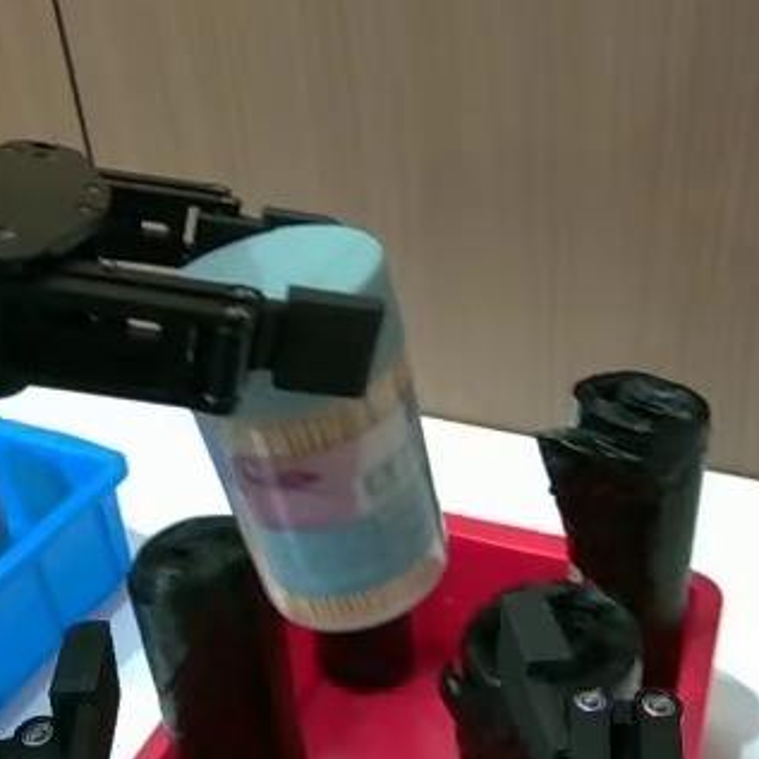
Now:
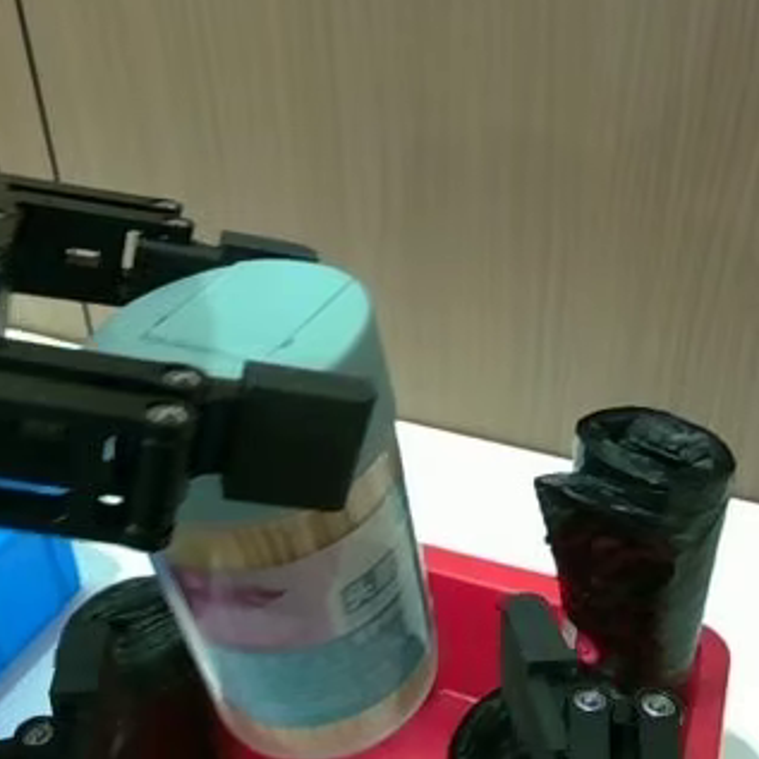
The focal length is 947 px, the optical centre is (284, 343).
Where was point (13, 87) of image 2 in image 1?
[59, 117]
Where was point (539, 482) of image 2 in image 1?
[542, 437]
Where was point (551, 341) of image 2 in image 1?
[561, 334]
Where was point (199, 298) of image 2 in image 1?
[248, 254]
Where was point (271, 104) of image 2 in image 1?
[297, 124]
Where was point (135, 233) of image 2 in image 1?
[195, 208]
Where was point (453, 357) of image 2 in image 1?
[471, 353]
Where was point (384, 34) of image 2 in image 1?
[398, 57]
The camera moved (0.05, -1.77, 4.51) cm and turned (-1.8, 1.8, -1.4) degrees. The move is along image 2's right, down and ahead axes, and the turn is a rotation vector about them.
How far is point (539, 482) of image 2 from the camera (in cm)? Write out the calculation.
Match in image 1: (542, 437)
Lens distortion: small
With the camera's turn undone = (542, 437) rotated by (1.8, -1.8, 1.4) degrees = (508, 412)
Shift in y = 412 - 482 = -70 px
Pixels from centre = 412 - 343 = 69 px
Depth = (focal length * move down - pixels from centre * move ahead) / shift = (947 * (-1.77) - 69 * 4.51) / (-70) = (-1676.19 - 311.19) / (-70) = -1987.38 / (-70) = 28.4 cm
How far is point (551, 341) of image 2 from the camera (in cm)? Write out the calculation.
Match in image 1: (561, 334)
Lens distortion: small
With the camera's turn undone = (561, 334) rotated by (1.8, -1.8, 1.4) degrees = (530, 311)
Shift in y = 311 - 341 = -30 px
Pixels from centre = 311 - 343 = -32 px
Depth = (focal length * move down - pixels from centre * move ahead) / shift = (947 * (-1.77) - (-32) * 4.51) / (-30) = (-1676.19 - (-144.32)) / (-30) = -1531.87 / (-30) = 51.1 cm
